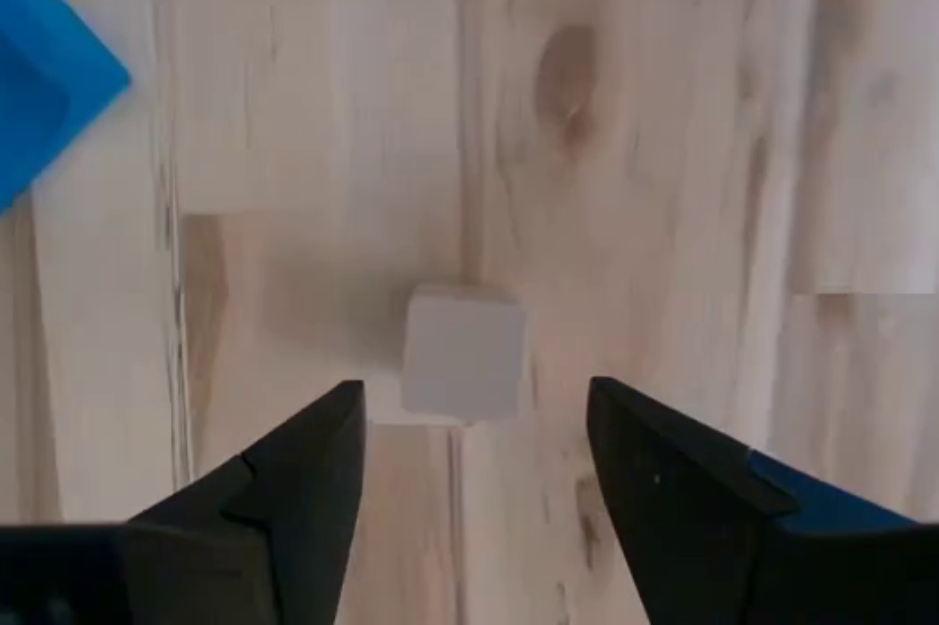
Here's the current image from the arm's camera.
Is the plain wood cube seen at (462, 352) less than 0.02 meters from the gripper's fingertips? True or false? false
